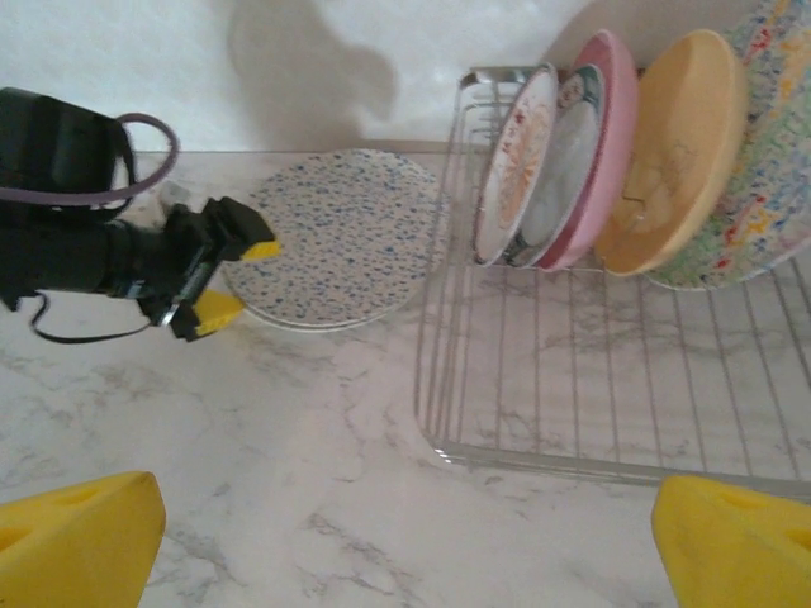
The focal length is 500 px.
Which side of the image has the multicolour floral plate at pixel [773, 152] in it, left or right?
right

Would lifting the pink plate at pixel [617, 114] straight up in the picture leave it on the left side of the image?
no

